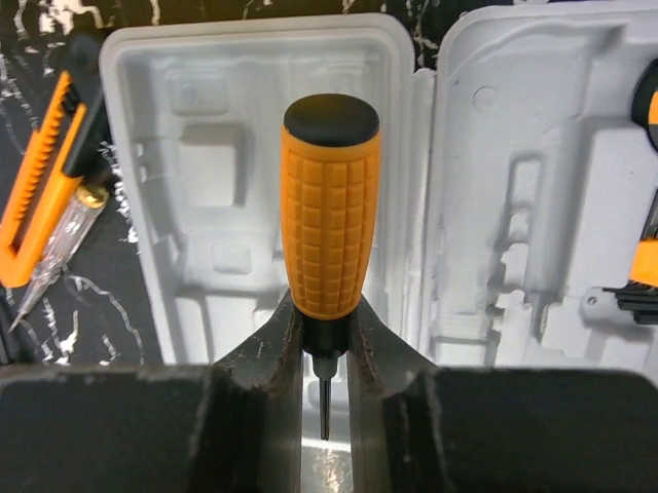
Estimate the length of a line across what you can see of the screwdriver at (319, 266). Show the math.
Actual size ≈ 1.9 cm
Opposite edges: (286, 266), (366, 266)
Apparent size = 366 - 286 = 80 px
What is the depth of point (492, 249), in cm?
17.1
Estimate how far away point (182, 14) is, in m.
0.166
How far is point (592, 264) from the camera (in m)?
0.157
